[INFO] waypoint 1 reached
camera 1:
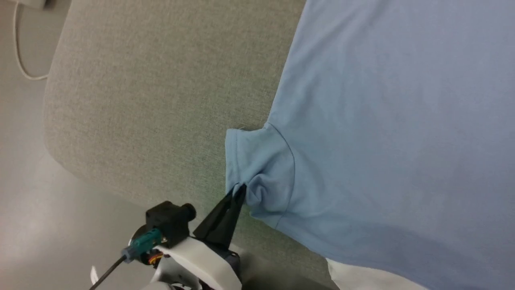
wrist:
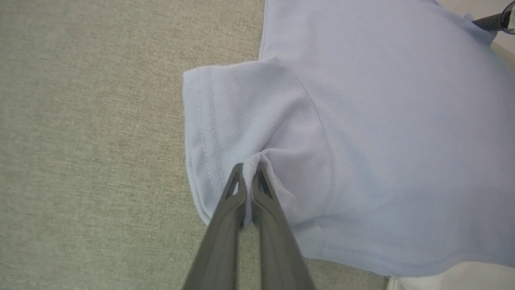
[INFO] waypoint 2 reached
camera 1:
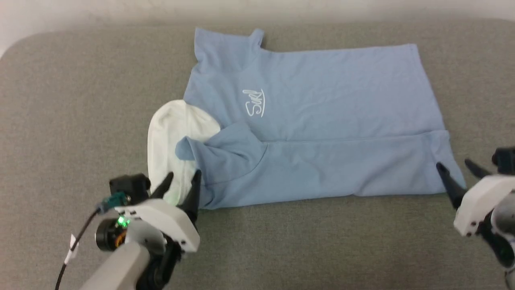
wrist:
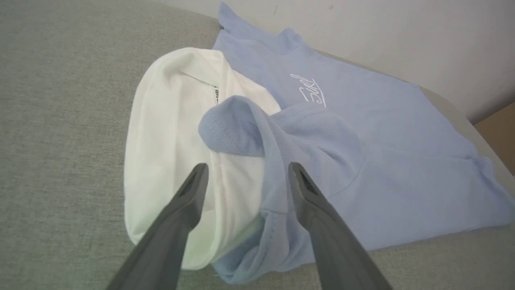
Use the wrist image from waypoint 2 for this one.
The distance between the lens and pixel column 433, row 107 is 14.5 inches.
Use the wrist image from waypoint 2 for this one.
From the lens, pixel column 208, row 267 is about 5.0 inches away.
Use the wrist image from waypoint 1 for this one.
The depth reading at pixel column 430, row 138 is 6.5 inches.
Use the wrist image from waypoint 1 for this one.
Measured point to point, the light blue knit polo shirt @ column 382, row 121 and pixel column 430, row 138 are 2.0 inches apart.
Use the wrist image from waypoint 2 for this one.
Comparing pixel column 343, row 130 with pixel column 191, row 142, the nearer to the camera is pixel column 191, row 142.
